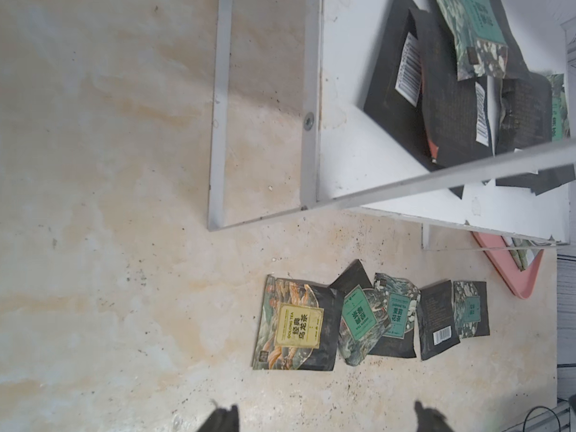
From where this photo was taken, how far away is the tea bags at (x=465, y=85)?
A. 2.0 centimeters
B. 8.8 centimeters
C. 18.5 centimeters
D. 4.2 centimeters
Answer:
C
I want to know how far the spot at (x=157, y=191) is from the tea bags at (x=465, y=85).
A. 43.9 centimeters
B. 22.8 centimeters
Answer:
B
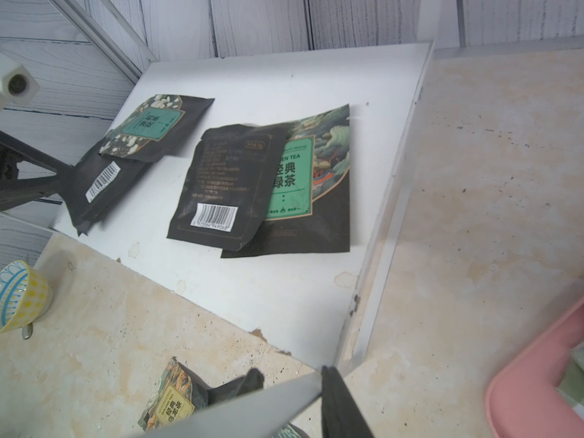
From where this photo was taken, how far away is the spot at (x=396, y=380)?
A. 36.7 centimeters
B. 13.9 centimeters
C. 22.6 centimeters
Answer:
C
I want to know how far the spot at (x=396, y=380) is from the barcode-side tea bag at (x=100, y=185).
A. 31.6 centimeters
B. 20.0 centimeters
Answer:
A
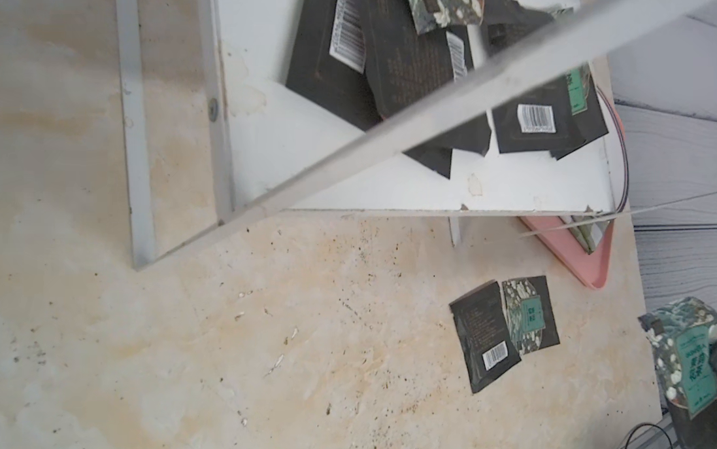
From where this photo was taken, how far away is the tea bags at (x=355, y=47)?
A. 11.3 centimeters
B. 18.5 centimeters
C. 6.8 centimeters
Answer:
B
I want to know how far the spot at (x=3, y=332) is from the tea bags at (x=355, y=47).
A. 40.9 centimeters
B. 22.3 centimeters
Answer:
B
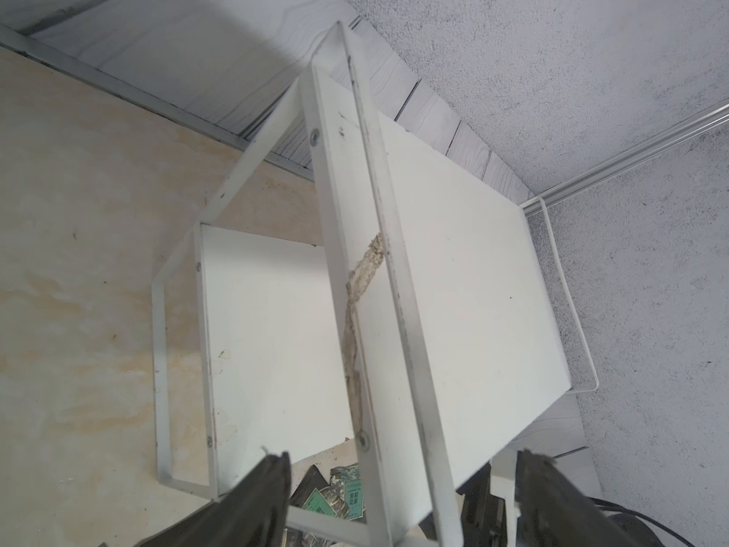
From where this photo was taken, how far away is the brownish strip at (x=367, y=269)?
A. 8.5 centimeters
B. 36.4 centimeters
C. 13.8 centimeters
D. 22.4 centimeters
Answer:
C
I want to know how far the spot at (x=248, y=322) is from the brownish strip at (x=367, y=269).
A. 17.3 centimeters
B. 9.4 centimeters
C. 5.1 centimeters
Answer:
A
